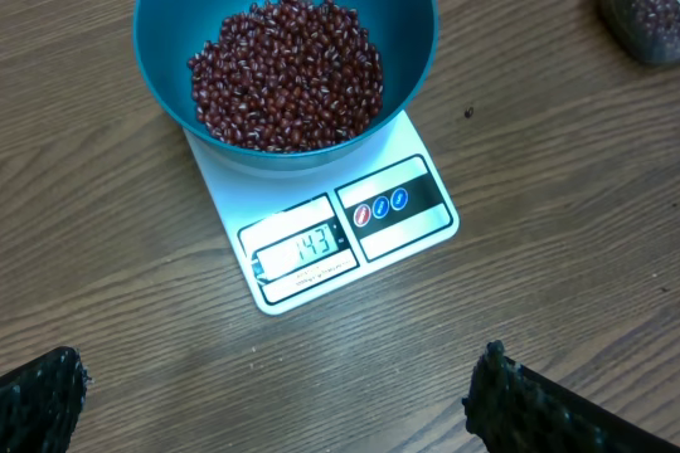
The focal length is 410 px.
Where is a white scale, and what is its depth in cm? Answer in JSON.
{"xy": [325, 224], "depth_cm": 28.1}
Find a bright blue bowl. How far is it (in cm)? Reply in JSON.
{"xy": [174, 24], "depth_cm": 25.8}
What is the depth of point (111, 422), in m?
0.270
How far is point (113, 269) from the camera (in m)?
0.295
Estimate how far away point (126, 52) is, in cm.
33.9
